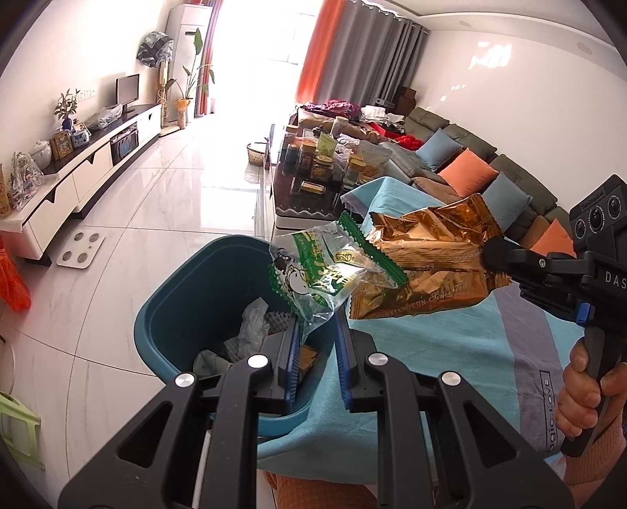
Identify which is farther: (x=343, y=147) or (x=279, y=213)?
(x=343, y=147)

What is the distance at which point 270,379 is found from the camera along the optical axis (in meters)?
0.069

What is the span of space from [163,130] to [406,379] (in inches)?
119.23

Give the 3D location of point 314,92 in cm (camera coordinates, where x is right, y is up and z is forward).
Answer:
(-2.8, 228.9, 292.5)

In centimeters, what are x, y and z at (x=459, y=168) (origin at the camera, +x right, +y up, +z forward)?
(118.0, 69.2, 164.9)

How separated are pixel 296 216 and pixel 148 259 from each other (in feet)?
2.595

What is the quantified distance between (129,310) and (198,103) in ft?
10.103

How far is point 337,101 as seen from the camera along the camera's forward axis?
8.576 ft

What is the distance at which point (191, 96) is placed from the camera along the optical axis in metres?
2.328

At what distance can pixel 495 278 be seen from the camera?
0.125 m

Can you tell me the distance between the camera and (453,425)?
43 millimetres

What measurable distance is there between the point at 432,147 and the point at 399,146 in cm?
34.0

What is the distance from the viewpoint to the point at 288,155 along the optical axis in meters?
1.100

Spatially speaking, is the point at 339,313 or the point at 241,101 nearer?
the point at 339,313

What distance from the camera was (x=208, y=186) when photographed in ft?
5.135

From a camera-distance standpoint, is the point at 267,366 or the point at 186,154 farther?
the point at 186,154

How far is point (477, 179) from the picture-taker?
149.8cm

